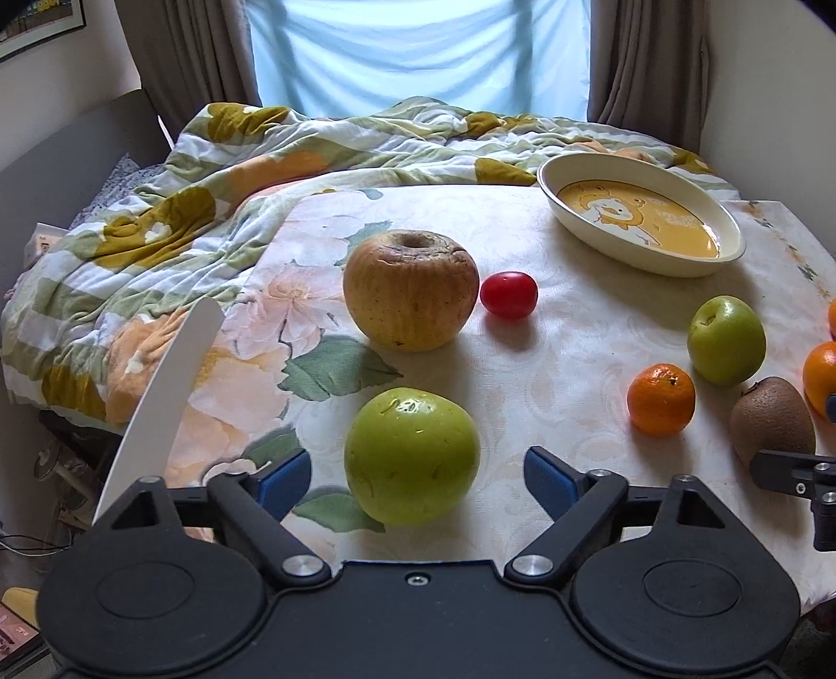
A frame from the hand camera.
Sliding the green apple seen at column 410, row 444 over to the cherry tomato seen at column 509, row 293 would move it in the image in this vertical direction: up.
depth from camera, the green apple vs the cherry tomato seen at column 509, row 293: closer
